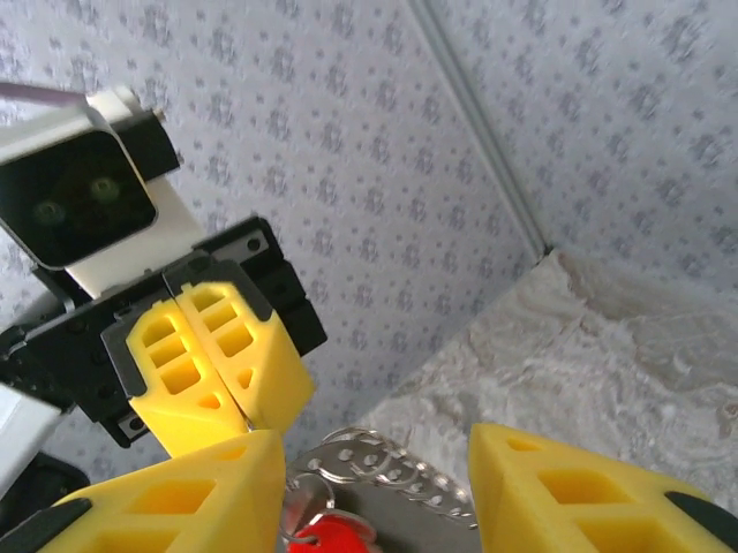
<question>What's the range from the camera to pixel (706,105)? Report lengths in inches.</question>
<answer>18.3 in, roughly.</answer>
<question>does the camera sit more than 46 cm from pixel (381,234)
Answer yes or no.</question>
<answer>yes</answer>
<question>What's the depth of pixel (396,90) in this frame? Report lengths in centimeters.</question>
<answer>Around 74.8 cm.</answer>
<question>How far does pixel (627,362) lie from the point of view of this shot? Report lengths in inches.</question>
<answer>The camera is 24.3 in from pixel (627,362).</answer>
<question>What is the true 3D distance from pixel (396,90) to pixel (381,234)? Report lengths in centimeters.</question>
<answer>Around 24.4 cm.</answer>
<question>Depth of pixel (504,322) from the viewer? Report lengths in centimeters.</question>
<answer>81.3 cm.</answer>
